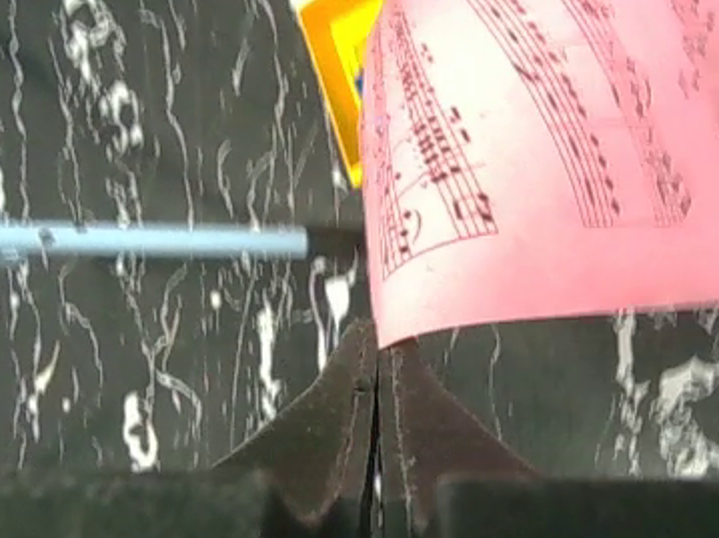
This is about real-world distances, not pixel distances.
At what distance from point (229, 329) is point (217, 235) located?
3.50 inches

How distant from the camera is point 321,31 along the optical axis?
0.39 metres

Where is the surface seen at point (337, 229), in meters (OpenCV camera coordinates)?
(-0.011, -0.021, 0.407)

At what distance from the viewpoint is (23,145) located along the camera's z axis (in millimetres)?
532

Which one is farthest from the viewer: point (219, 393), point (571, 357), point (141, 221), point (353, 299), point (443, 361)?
point (141, 221)

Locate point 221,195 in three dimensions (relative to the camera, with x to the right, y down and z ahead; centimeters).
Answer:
(-7.8, -4.2, 44.9)

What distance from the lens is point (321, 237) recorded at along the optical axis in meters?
0.40

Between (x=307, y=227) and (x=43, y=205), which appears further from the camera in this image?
(x=43, y=205)

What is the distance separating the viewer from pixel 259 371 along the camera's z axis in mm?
435

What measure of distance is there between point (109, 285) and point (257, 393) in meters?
0.13

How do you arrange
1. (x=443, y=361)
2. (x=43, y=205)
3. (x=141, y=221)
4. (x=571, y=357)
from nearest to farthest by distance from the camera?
(x=571, y=357) < (x=443, y=361) < (x=141, y=221) < (x=43, y=205)

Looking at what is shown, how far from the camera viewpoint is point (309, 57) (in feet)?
1.39

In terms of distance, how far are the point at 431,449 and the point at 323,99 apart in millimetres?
351

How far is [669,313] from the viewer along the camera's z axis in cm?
33.2

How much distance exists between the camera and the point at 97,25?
50.0 cm

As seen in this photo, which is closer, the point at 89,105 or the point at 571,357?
the point at 571,357

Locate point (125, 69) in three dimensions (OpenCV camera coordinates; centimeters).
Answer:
(-14.5, -12.5, 48.8)

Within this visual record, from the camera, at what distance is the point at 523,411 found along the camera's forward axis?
0.36 metres

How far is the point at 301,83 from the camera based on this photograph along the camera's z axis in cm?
42.5

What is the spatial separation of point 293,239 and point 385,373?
27.5 cm

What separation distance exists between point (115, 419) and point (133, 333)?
54 mm

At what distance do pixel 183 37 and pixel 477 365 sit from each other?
261 mm

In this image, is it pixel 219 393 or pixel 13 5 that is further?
pixel 13 5
